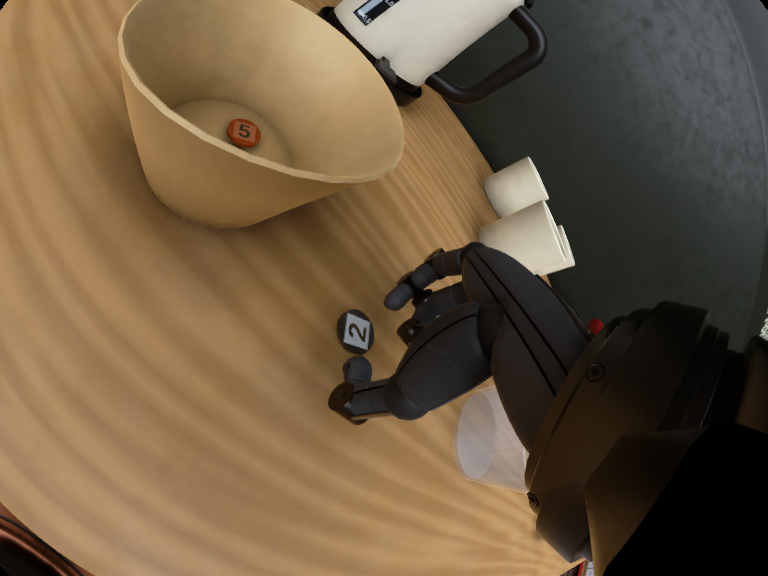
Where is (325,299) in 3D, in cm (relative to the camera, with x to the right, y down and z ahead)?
(-3.1, 0.6, 15.0)

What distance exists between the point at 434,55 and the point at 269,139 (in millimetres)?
226

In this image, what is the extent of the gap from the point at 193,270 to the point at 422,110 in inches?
15.46

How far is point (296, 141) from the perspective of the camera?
0.151 meters

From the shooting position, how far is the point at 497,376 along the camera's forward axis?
68 millimetres

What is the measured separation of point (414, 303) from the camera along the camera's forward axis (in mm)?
154

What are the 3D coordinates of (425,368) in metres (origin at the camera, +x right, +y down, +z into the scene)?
(0.012, 0.024, 0.082)

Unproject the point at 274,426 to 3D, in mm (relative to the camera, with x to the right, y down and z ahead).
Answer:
(-48, 60, 108)

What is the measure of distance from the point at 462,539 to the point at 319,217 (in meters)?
0.273

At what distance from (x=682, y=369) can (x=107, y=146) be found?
0.644 ft

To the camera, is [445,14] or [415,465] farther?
[445,14]

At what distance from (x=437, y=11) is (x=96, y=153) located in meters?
0.302

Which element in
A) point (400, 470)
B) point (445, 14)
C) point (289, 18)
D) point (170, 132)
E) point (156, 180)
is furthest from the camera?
point (445, 14)

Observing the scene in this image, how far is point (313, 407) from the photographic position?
0.125 metres

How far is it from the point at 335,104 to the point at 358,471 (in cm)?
20.2

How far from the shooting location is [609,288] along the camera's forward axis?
0.627 meters

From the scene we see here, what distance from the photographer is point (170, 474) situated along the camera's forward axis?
69 millimetres

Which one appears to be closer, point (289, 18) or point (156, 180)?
point (156, 180)

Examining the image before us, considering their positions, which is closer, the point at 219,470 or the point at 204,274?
the point at 219,470

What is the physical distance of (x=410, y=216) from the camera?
0.784ft

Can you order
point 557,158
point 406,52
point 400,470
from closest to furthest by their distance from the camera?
point 400,470 → point 406,52 → point 557,158

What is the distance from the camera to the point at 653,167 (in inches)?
15.19

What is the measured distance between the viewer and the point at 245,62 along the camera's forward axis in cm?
11.2
